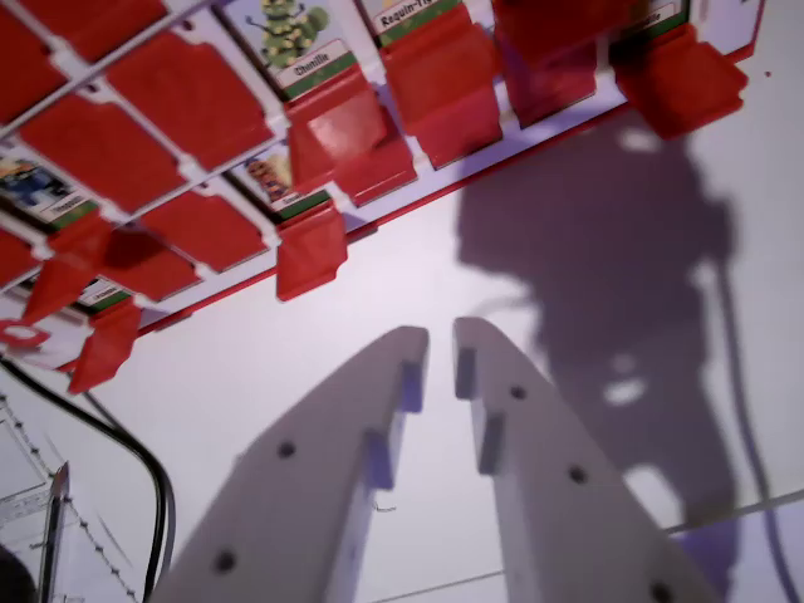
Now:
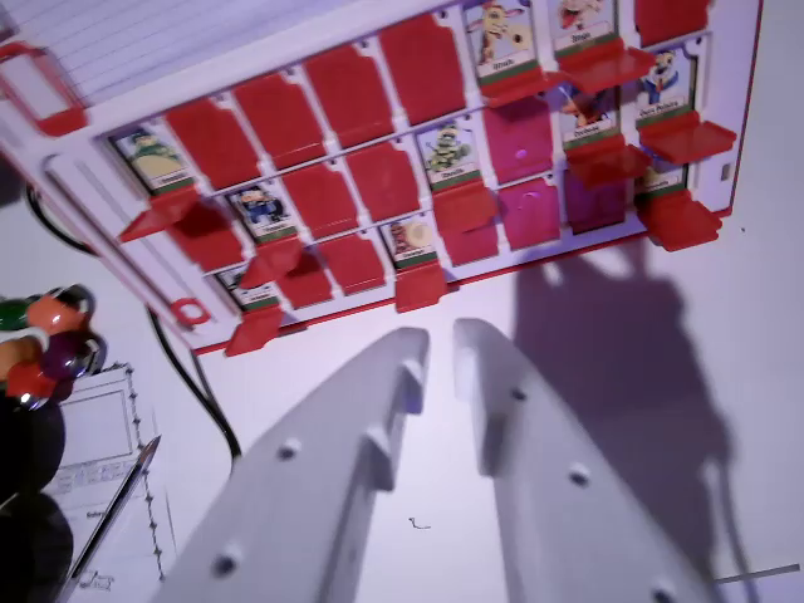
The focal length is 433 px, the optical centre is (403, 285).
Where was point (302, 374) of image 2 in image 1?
[205, 371]
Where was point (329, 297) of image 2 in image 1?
[197, 278]
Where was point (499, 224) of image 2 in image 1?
[408, 135]
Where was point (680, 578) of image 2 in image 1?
on the gripper
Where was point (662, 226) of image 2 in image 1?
[655, 96]
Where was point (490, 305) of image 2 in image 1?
[424, 245]
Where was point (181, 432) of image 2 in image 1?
[83, 454]
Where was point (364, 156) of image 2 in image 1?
[141, 67]
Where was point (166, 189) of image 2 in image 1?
out of view
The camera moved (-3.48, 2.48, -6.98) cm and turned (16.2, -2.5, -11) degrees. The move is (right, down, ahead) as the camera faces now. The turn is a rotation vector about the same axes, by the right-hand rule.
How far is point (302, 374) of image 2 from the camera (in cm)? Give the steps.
In image 1: (205, 371)
Lens distortion: small
Without the rotation = (205, 371) rotated by (-16.2, 2.5, 11) degrees = (185, 463)
Disparity in x = 185 - 302 = -117 px
Pixels from centre = 185 - 403 = -218 px
Depth = (focal length × move right - pixels from centre × move ahead) / disparity = (433 × (-3.48) - (-218) × (-6.98)) / (-117) = (-1506.84 - 1521.64) / (-117) = -3028.48 / (-117) = 25.9 cm
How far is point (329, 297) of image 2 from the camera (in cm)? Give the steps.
In image 1: (197, 278)
Lens distortion: small
Without the rotation = (197, 278) rotated by (-16.2, 2.5, 11) degrees = (209, 363)
Disparity in x = 209 - 329 = -120 px
Pixels from centre = 209 - 403 = -194 px
Depth = (focal length × move right - pixels from centre × move ahead) / disparity = (433 × (-3.48) - (-194) × (-6.98)) / (-120) = (-1506.84 - 1354.12) / (-120) = -2860.96 / (-120) = 23.8 cm
